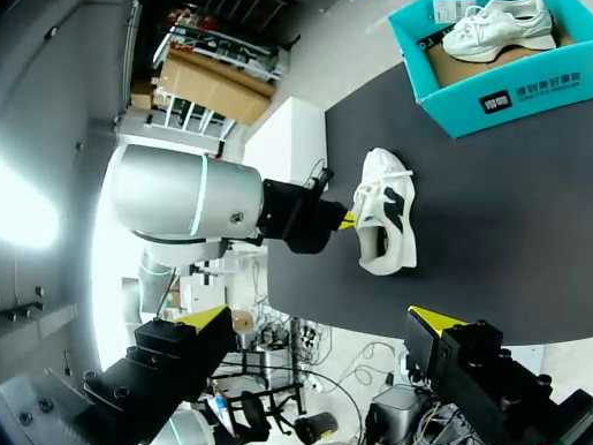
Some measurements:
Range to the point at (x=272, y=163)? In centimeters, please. Close to 75.8 cm.
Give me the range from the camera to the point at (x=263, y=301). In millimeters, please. Estimated at 2571 mm.
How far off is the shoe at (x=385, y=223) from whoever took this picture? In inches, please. 17.4 in.
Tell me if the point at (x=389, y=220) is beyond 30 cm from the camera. yes
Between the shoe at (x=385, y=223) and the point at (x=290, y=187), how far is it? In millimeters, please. About 211 mm.
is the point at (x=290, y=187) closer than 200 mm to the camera no
